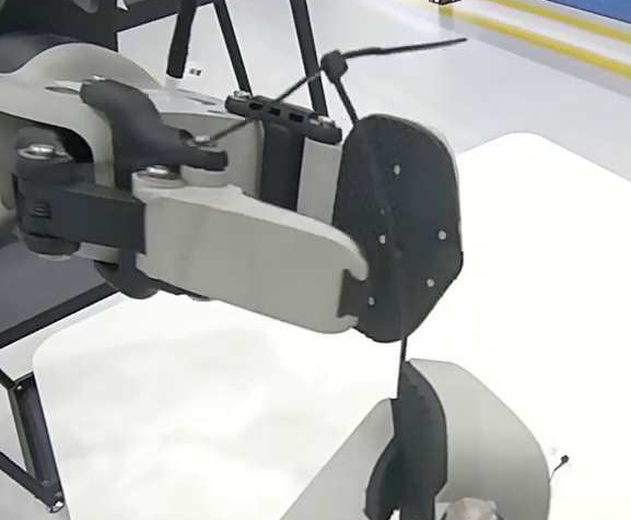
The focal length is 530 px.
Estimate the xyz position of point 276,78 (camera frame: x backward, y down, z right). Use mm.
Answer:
(-1994, -608, -125)

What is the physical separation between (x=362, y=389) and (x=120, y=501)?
0.17 m

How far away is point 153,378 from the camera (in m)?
0.43

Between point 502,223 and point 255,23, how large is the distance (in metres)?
2.10

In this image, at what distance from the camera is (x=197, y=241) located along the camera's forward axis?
125 millimetres

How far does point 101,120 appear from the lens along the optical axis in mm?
137

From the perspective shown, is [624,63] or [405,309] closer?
[405,309]

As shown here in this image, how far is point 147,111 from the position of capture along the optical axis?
13.7 cm

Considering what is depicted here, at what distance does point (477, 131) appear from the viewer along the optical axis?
1.53 m

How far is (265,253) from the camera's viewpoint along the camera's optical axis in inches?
4.83

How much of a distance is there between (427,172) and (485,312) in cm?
31.3

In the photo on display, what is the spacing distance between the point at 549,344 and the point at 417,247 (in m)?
0.30

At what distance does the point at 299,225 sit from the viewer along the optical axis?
0.403ft

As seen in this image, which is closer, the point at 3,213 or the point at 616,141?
the point at 3,213

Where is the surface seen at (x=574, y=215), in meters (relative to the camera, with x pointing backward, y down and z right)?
(-0.478, -0.046, 0.236)

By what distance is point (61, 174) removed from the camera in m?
0.13

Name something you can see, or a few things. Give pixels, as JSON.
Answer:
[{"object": "strap", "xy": [399, 365]}]

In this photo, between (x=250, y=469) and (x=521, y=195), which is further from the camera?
(x=521, y=195)
